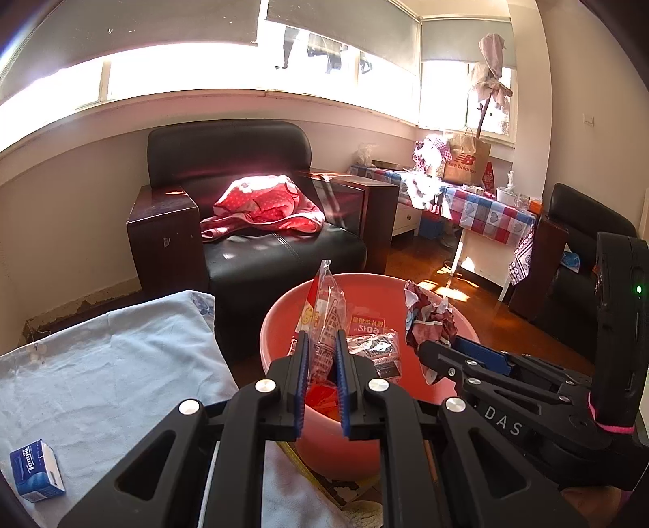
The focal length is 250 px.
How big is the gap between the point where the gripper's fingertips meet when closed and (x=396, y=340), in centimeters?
5.4

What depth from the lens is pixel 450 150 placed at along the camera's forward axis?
4.622 feet

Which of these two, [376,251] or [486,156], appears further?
[486,156]

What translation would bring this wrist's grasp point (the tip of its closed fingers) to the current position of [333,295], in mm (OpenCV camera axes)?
(6, -24, 6)

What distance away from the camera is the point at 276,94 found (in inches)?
41.68

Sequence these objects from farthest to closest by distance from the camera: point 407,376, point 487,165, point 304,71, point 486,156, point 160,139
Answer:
point 487,165, point 486,156, point 304,71, point 160,139, point 407,376

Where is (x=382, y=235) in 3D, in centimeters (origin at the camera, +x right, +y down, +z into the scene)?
(23.4, -15.7, 94.9)

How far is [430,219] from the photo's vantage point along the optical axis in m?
1.927

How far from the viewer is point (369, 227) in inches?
34.76

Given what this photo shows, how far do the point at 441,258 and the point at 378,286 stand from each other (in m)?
1.564

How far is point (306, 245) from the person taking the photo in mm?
815

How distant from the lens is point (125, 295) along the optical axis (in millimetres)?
1049

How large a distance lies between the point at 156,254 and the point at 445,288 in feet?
4.506

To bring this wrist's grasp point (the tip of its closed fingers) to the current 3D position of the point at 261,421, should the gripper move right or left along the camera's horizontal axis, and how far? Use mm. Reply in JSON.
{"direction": "left", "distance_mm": 18}

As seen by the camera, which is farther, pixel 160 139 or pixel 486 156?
pixel 486 156

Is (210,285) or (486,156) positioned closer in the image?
(210,285)

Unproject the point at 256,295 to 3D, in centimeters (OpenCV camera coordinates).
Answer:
(-18.7, 5.5, 69.5)

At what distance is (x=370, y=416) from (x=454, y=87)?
8.288 feet

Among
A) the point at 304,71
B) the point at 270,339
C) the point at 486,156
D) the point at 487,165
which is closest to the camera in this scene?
the point at 270,339

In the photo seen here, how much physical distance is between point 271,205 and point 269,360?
0.806 m

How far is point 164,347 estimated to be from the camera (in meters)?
0.237

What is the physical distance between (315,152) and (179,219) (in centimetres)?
123.0

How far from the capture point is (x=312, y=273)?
2.566ft

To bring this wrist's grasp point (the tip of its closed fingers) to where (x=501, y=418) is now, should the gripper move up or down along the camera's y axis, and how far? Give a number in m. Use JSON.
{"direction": "down", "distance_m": 0.023}

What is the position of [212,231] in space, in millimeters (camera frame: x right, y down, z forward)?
(-362, -146, 761)

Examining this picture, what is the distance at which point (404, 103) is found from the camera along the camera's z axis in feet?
5.841

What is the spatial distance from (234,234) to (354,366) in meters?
0.801
